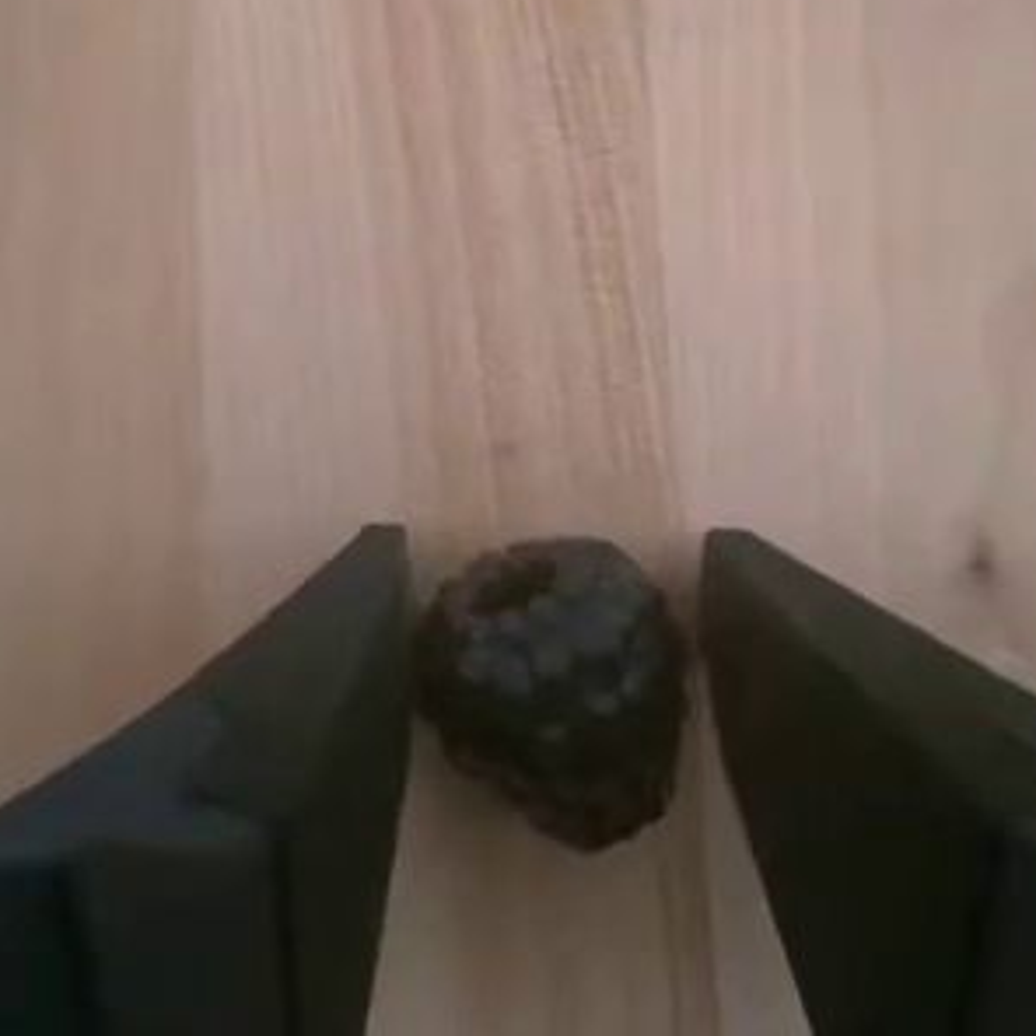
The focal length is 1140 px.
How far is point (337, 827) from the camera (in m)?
0.070
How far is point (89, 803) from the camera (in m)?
0.058
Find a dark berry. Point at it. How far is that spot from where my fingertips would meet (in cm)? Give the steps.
Where the fingertips would meet: at (579, 590), depth ≈ 10.9 cm
Dark berry: at (554, 698), depth ≈ 8.6 cm
Ahead = object depth - fingertip depth = 8.6 - 10.9 = -2.3 cm
Right of the fingertips ≈ -0.4 cm
Down from the fingertips ≈ 0.4 cm
Straight-line distance = √(ahead² + right² + down²) = √((-2.3)² + (-0.4)² + 0.4²) = 2.4 cm
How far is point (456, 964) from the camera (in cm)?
9.5
